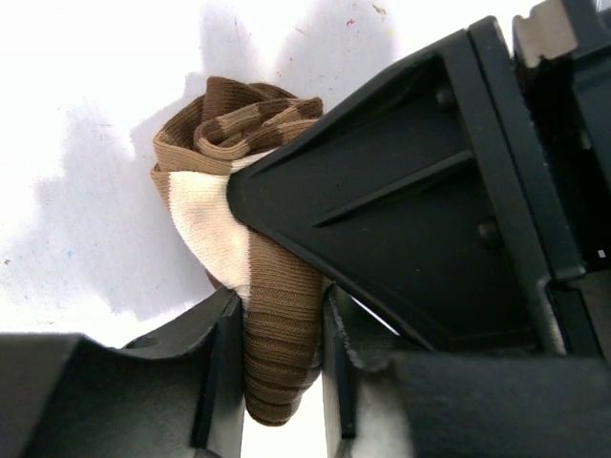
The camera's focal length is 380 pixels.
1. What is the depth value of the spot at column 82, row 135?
11.5 centimeters.
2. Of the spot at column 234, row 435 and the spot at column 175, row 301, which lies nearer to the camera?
The spot at column 234, row 435 sits closer.
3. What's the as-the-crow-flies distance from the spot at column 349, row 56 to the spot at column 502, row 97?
Somewhere around 9.8 centimeters.
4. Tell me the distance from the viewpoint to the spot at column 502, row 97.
That's 6.3 centimeters.
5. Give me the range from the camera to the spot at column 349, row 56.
That's 14.8 centimeters.
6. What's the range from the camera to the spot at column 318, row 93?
It's roughly 14.6 centimeters from the lens.
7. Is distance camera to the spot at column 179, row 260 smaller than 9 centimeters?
no
